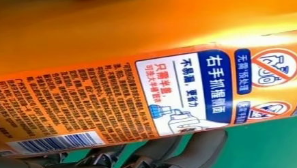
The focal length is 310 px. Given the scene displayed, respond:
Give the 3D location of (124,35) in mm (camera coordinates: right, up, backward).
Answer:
(-8, 17, -108)

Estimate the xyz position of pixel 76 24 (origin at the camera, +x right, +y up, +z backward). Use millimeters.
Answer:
(-25, 21, -108)

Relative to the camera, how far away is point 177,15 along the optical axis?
10.7 cm

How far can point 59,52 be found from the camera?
0.357 ft

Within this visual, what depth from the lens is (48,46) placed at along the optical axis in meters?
0.108

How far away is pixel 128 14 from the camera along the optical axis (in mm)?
108

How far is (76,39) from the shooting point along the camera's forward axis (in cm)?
10.8

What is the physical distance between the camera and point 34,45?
108 mm

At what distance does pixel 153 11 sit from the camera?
0.354 ft

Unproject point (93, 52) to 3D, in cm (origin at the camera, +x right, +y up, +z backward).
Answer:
(-1.9, 1.1, -10.9)

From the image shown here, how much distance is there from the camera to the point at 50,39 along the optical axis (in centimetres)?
10.8

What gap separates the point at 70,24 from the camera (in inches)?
4.27
